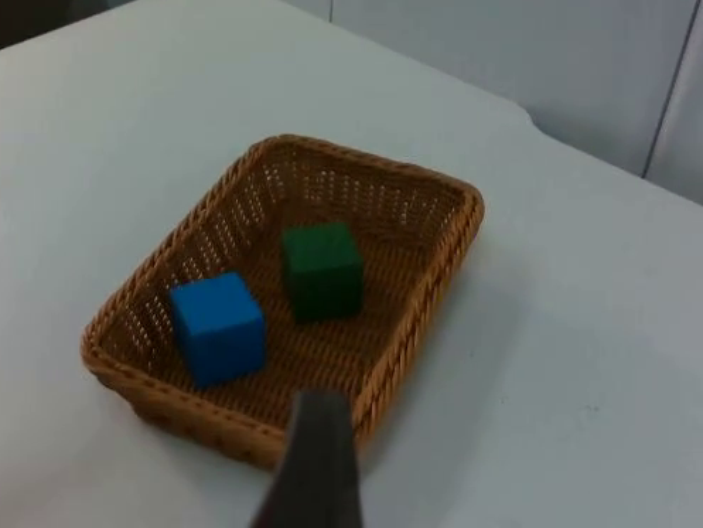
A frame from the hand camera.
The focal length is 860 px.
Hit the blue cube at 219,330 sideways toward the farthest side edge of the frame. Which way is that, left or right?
Right
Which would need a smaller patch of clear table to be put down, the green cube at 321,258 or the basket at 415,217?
The green cube
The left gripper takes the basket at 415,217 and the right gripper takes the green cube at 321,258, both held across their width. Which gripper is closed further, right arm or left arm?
Right arm
